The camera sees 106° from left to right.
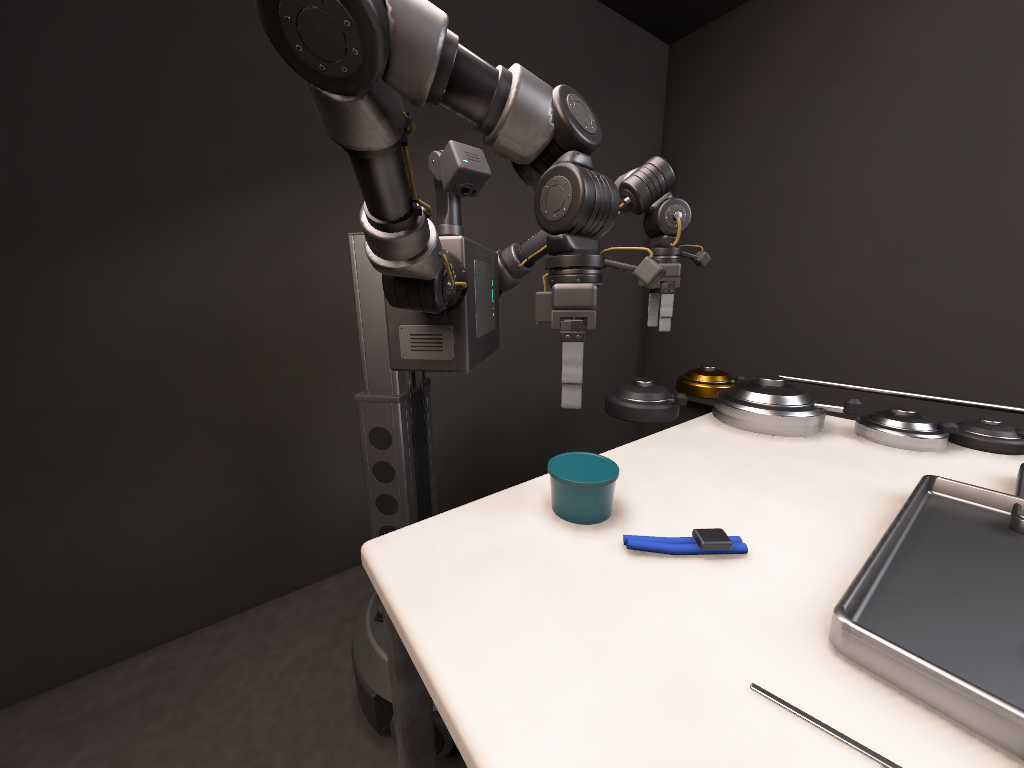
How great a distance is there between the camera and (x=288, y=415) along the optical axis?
1390mm

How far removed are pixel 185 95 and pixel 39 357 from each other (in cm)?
81.6

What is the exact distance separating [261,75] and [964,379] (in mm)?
2608

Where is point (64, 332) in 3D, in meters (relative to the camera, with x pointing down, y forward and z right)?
(-0.138, 1.033, -1.203)

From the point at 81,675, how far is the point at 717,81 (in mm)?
3567

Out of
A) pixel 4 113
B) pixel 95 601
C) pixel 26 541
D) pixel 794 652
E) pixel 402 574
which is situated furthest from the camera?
pixel 95 601

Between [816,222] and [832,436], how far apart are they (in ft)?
3.795

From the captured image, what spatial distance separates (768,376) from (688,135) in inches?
63.26

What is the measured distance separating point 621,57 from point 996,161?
1593 mm

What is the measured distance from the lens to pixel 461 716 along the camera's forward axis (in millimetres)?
372

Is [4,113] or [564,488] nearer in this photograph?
[564,488]

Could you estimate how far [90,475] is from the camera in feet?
3.654

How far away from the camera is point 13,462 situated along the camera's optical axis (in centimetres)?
102.2

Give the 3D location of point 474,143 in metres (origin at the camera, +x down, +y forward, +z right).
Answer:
(-1.012, 1.617, -0.158)

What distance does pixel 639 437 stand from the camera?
275.8 centimetres

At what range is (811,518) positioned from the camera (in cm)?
68.1

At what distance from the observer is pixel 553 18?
172.8cm

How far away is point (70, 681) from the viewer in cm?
117.1

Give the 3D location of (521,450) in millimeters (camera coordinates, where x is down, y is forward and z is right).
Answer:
(364, 2100, 52)

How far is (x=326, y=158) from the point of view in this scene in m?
1.313

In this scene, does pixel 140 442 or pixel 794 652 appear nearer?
pixel 794 652

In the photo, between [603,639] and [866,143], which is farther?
[866,143]

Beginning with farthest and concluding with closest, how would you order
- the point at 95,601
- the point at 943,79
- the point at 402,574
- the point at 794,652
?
the point at 943,79
the point at 95,601
the point at 402,574
the point at 794,652
